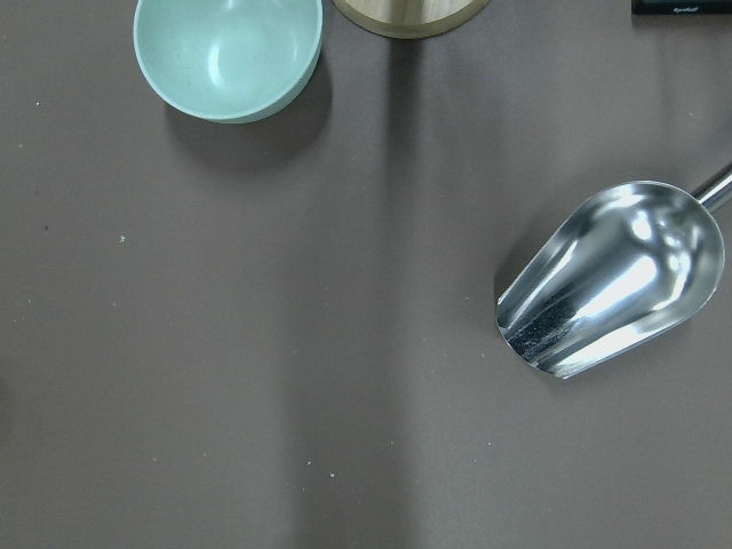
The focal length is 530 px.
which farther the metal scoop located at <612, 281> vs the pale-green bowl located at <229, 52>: pale-green bowl
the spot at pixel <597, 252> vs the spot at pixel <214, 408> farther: spot at pixel <214, 408>
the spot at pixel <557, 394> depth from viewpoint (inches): 14.7
